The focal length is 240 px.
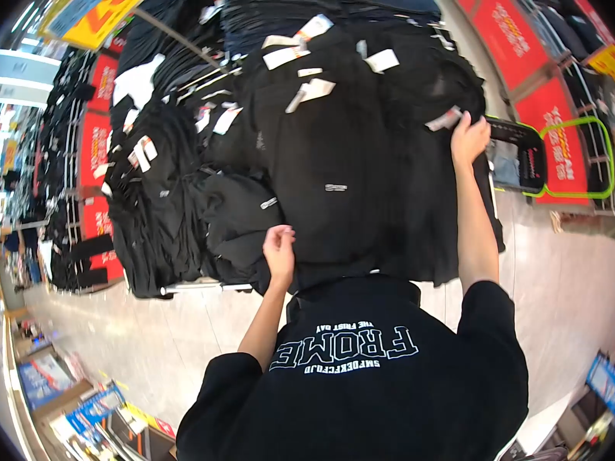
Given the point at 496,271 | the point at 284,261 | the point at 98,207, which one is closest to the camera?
the point at 496,271

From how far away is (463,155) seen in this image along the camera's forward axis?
395mm

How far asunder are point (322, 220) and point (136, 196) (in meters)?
0.746

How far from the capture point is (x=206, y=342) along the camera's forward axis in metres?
1.713

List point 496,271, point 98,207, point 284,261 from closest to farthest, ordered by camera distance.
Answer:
point 496,271 < point 284,261 < point 98,207

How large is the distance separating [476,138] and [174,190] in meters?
0.896

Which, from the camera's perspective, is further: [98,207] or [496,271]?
[98,207]

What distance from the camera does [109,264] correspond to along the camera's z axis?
1205 mm

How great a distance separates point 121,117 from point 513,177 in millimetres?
1957

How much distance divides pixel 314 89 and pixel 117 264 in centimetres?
169.0

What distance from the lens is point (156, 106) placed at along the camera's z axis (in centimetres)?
59.2

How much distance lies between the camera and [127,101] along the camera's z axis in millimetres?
714

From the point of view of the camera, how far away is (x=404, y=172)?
52.0 cm

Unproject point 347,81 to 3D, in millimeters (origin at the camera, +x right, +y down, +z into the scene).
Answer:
(85, -319, 428)

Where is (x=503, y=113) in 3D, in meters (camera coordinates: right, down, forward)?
(1.240, -0.749, 0.965)

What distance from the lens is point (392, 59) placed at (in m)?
0.424

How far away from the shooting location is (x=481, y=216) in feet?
1.118

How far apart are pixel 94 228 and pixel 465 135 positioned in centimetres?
203.4

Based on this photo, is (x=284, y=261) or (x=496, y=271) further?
(x=284, y=261)

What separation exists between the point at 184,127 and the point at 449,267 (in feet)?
2.964

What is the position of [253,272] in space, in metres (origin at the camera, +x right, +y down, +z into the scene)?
(-0.158, 0.122, 0.674)

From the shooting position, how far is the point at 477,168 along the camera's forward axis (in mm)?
470
